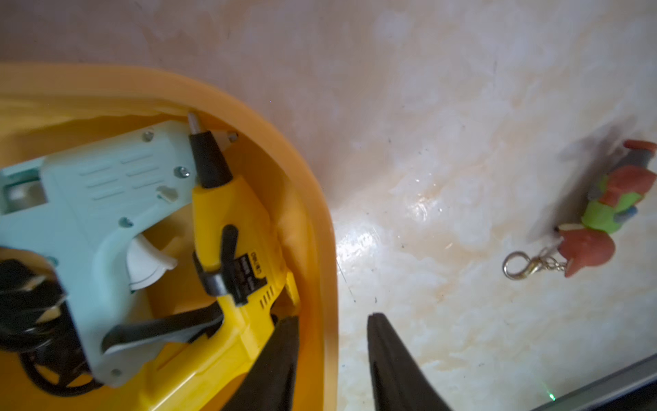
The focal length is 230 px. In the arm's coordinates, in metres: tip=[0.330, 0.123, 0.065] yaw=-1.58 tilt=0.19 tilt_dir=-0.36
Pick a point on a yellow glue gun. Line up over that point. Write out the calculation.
Yellow glue gun: at (242, 221)
Going straight down, the gripper lands at: (325, 256)
Offset right in the picture ≈ -0.040 m
Offset up in the picture ≈ 0.038 m
Picture right, in the arm's axes = (cos(yaw), sin(yaw)) = (cos(-1.58), sin(-1.58)) = (-0.009, -1.000)
Picture up, in the arm's axes = (-sin(yaw), cos(yaw)) = (1.000, -0.009)
Move = offset right * picture right + offset up * picture up = -0.040 * (-0.009, -1.000) + 0.038 * (1.000, -0.009) = (0.038, 0.040) m
New position = tip + move = (0.330, 0.123) + (0.038, 0.040) = (0.368, 0.163) m
Distance to move = sqrt(0.038^2 + 0.040^2) = 0.055 m
Lined up before moving (within 0.02 m)? 0.055 >= 0.02, so no
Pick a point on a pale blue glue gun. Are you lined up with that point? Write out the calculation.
Pale blue glue gun: at (89, 185)
Going straight down, the gripper lands at: (325, 256)
Offset right in the picture ≈ -0.097 m
Offset up in the picture ≈ 0.055 m
Picture right, in the arm's axes = (cos(yaw), sin(yaw)) = (cos(-1.58), sin(-1.58)) = (-0.009, -1.000)
Picture up, in the arm's axes = (-sin(yaw), cos(yaw)) = (1.000, -0.009)
Move = offset right * picture right + offset up * picture up = -0.097 * (-0.009, -1.000) + 0.055 * (1.000, -0.009) = (0.056, 0.097) m
New position = tip + move = (0.330, 0.123) + (0.056, 0.097) = (0.386, 0.220) m
Distance to move = sqrt(0.056^2 + 0.097^2) = 0.112 m
Lined up (within 0.02 m)? 0.112 >= 0.02, so no
